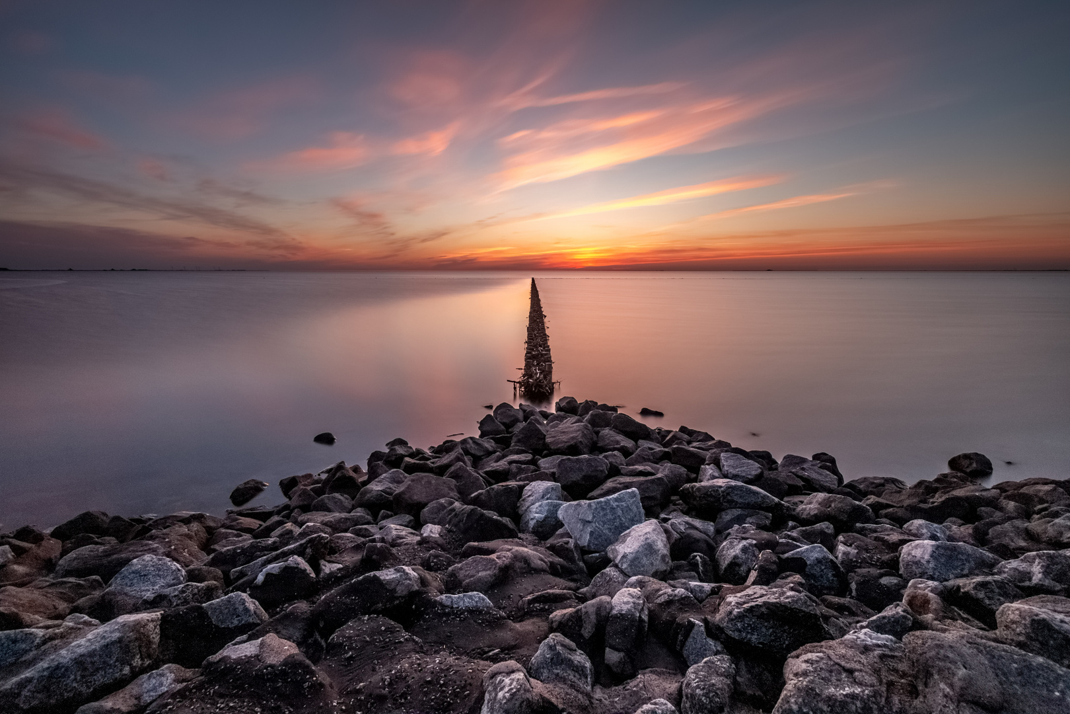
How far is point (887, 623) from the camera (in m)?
3.059
